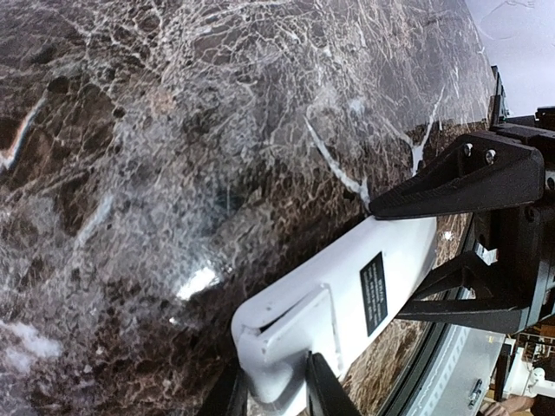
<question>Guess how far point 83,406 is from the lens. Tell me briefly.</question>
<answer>Estimated at 2.6 inches.</answer>
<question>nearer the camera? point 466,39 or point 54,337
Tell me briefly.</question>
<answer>Point 54,337, it seems.</answer>
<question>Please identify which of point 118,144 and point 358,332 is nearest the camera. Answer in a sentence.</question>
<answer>The closer one is point 118,144.</answer>
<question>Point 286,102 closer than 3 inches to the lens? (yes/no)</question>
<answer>No.</answer>
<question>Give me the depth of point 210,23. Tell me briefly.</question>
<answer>Depth: 3.6 inches.</answer>
